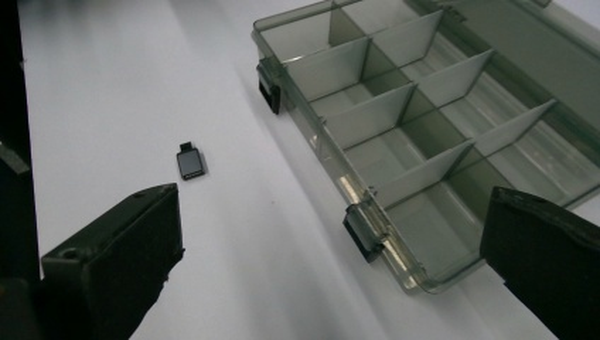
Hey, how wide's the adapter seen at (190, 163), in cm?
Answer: Something like 1.6 cm.
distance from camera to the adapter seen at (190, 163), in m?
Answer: About 0.195 m.
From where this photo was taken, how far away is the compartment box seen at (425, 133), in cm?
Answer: I'd say 19.0 cm.
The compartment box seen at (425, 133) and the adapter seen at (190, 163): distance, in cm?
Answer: 14.8 cm
